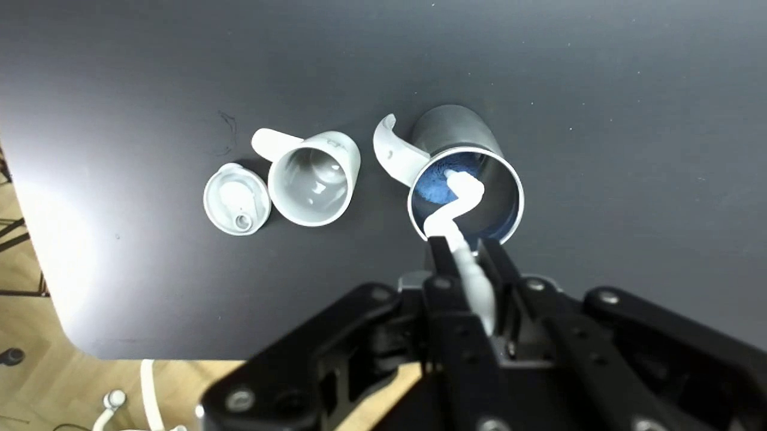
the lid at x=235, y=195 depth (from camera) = 57.1 cm
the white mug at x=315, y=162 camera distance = 55.1 cm
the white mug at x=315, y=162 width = 8.8 cm
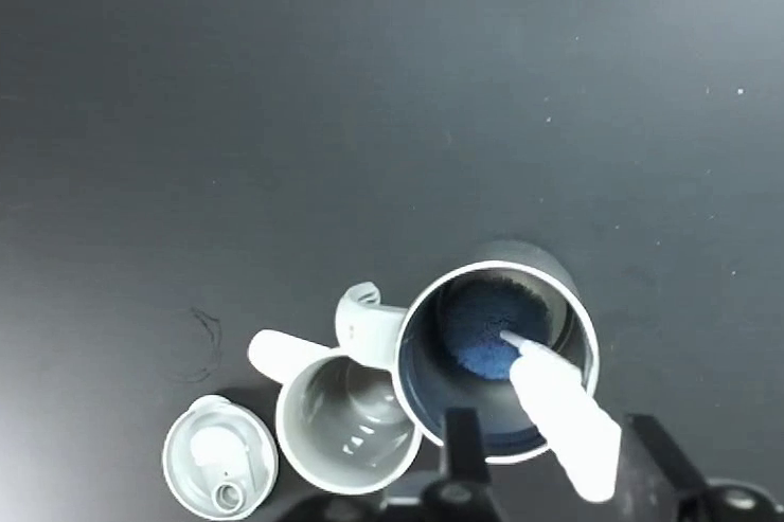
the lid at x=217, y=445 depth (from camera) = 57.9 cm
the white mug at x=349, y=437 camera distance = 53.2 cm
